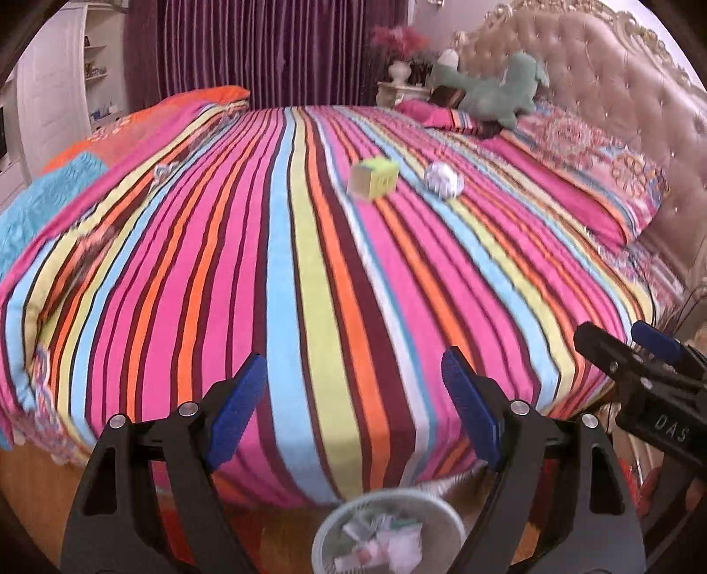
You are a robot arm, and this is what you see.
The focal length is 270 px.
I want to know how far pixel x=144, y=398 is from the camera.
199 millimeters.
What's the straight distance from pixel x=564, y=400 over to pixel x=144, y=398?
485 millimeters.
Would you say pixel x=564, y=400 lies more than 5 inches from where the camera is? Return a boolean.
True
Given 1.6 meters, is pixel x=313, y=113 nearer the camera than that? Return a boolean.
True
